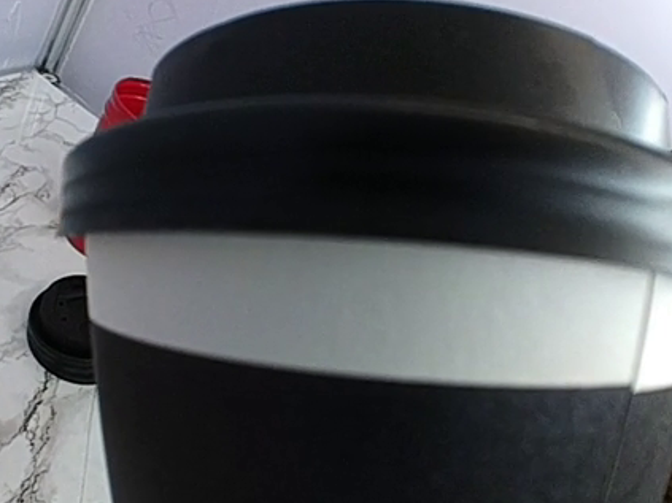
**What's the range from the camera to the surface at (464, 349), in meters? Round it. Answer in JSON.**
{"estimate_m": 0.04}

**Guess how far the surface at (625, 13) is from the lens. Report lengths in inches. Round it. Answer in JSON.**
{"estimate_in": 21}

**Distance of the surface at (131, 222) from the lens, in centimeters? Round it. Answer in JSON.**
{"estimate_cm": 5}

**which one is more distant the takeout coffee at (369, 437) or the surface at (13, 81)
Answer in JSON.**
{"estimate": "surface at (13, 81)"}

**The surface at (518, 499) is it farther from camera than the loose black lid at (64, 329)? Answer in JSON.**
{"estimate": false}

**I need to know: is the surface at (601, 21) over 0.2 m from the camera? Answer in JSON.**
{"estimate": true}

